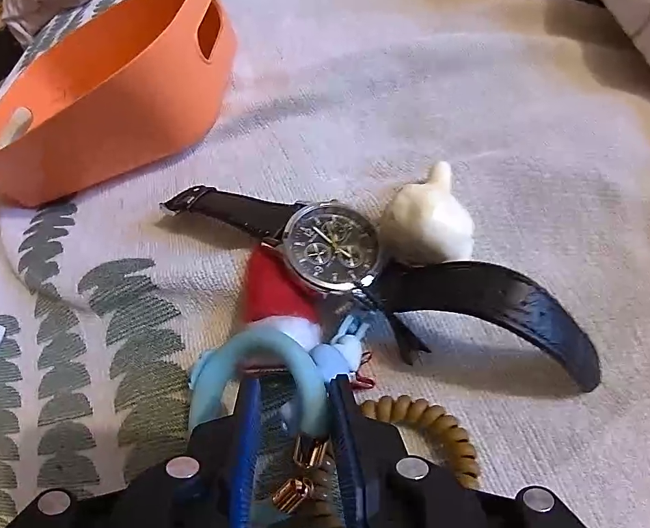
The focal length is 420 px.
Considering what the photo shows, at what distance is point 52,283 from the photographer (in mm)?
191

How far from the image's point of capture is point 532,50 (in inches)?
7.85

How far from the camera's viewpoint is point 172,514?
0.196ft

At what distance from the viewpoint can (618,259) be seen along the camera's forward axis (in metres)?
0.138

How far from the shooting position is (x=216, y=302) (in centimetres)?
16.4

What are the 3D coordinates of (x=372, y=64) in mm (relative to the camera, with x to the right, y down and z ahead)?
(28, -109, 214)

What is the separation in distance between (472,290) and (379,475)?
66 mm

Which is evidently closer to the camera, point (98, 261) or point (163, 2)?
point (98, 261)

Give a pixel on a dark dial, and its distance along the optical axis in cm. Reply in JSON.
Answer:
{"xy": [335, 246], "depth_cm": 15.1}

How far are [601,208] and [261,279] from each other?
0.461 feet

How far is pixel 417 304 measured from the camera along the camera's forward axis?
0.132m

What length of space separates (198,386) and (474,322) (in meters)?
0.098

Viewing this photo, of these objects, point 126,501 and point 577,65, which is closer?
point 126,501

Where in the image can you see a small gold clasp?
[296,490]

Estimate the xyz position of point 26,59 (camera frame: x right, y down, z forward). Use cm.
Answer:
(-46.5, -33.8, 49.6)

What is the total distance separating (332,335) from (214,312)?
5.3 cm

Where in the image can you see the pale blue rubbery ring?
(255, 365)

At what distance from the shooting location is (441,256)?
5.26 inches

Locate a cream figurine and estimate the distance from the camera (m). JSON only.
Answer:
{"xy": [431, 227], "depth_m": 0.132}

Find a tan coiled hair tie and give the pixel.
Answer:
[431,426]

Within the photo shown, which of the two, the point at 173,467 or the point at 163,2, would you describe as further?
the point at 163,2

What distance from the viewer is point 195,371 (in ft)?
0.472

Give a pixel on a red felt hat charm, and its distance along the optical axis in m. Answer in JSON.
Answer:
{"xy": [277, 292], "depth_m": 0.144}
